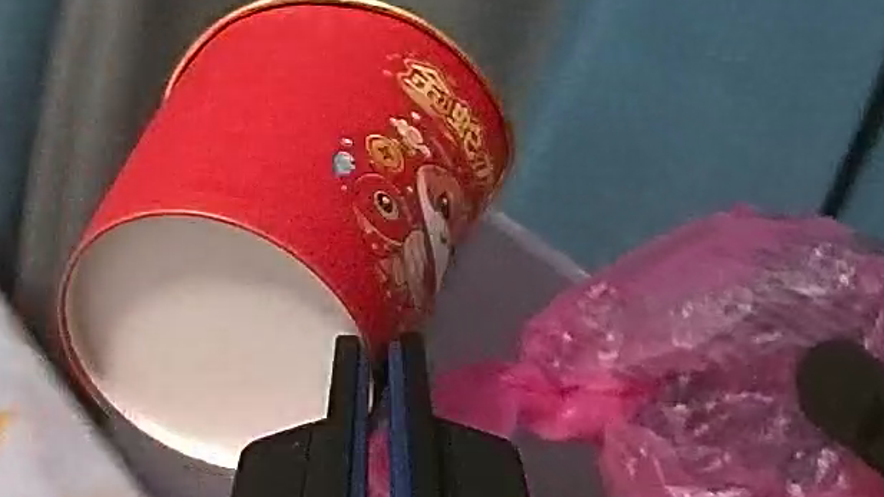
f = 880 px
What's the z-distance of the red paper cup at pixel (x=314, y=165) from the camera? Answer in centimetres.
I'd estimate 13.0 centimetres.
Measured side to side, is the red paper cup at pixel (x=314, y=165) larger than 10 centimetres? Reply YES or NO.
NO
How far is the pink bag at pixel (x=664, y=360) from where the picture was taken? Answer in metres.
0.179 metres, roughly.
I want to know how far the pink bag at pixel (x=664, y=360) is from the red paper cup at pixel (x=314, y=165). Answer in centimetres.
Best guess: 9.7 centimetres.
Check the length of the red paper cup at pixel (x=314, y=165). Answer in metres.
That's around 0.089 metres.
